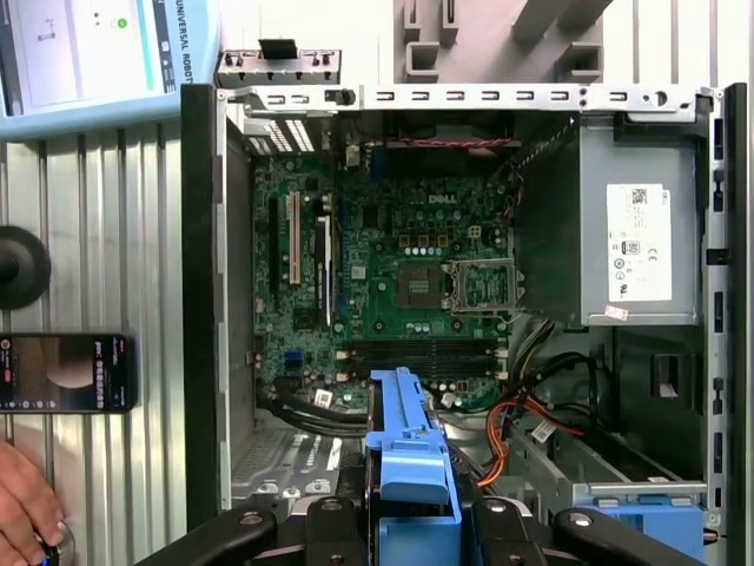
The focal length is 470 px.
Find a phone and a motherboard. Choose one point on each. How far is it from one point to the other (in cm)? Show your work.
Phone: pixel (53, 372), depth ≈ 45.1 cm
Motherboard: pixel (381, 271), depth ≈ 44.8 cm
Difference across the image ≈ 33.5 cm
Depth difference = 45.1 - 44.8 = 0.3 cm
Straight-line distance = √(difference across the image² + depth difference²) = √(33.5² + 0.3²) = 33.5 cm
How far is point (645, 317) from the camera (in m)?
0.308
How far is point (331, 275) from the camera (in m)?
0.378
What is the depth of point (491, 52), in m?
0.455
